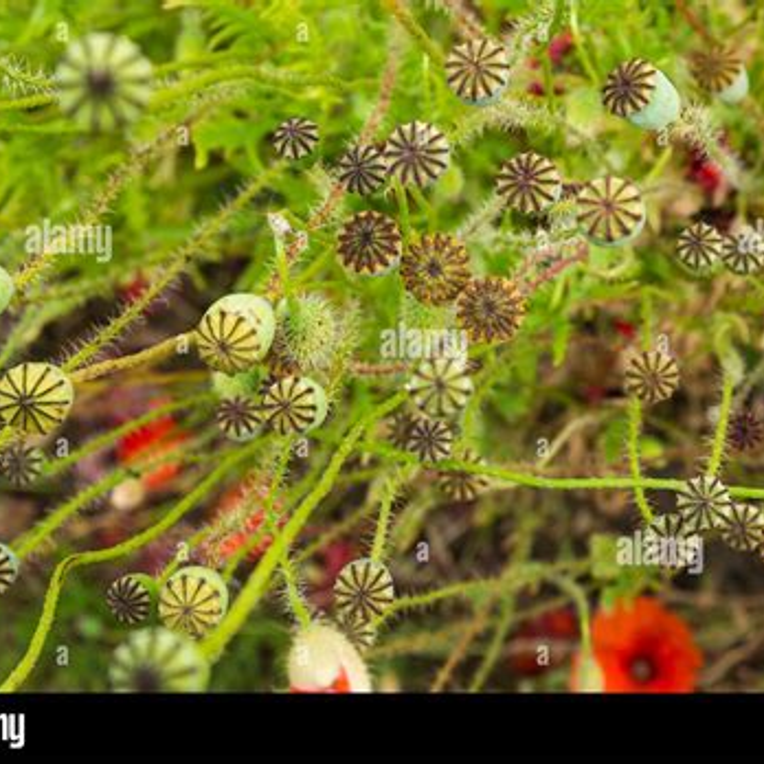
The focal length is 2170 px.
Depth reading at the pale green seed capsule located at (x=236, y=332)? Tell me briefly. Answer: Maybe 0.374 m.
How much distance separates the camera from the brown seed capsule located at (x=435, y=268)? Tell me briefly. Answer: Around 0.399 m.
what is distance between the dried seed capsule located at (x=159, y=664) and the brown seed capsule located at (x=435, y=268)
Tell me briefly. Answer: About 0.101 m, straight-line.
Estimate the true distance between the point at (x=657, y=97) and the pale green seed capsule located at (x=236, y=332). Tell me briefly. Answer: 0.091 m
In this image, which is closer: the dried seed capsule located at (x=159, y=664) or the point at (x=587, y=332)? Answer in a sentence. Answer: I'd say the dried seed capsule located at (x=159, y=664).
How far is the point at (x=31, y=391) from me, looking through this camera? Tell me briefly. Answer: Roughly 0.374 m from the viewpoint.
